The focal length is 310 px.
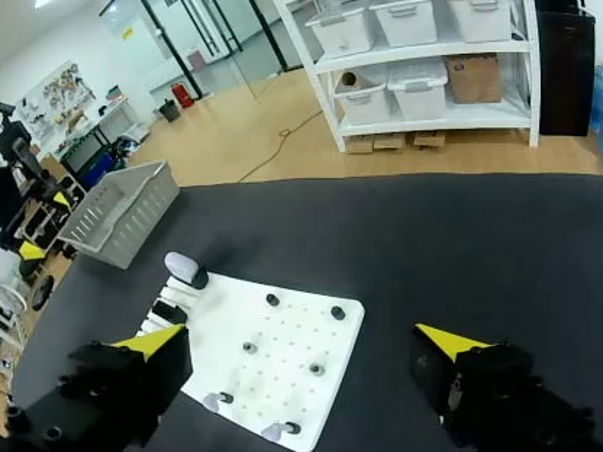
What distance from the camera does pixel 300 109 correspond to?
247.8 cm

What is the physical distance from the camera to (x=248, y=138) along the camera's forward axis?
2.48 meters

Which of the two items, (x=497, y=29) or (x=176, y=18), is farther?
(x=176, y=18)

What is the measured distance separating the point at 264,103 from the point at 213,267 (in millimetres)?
2813

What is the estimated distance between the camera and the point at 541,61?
95.7cm

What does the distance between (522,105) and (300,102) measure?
6.117ft

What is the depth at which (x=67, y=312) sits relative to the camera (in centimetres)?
51.3

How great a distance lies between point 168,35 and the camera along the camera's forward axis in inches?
135.55

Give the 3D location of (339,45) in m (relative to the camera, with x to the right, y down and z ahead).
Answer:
(0.184, -0.893, 1.321)

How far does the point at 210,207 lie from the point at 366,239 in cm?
30.5

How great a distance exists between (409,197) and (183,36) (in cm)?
439.4

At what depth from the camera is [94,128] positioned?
3182 millimetres

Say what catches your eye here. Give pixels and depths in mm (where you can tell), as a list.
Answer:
- grey box (121, 212)
- case (183, 268): 366 mm

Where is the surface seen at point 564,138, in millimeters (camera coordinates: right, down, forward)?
(1432, -479, 1161)

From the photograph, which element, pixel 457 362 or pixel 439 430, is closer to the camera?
pixel 457 362

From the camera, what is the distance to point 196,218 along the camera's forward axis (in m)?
0.54

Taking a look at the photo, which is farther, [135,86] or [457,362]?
[135,86]

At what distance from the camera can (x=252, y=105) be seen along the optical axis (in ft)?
9.85
